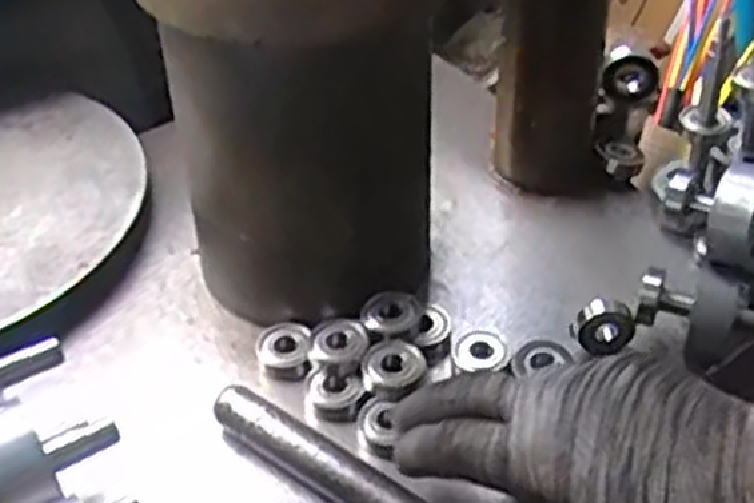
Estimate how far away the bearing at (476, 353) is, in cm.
52.9
